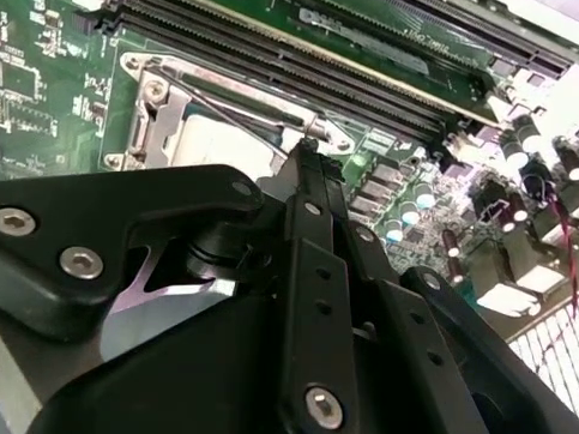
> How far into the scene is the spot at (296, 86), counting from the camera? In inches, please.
About 7.2 inches.
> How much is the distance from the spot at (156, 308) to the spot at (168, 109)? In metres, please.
My estimate is 0.112 metres.
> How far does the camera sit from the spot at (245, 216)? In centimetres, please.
The depth is 10.8 centimetres.
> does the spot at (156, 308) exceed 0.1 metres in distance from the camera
yes
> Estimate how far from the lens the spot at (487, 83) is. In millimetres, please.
I'd estimate 172 millimetres.
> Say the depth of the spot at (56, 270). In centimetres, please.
Maybe 6.8 centimetres.
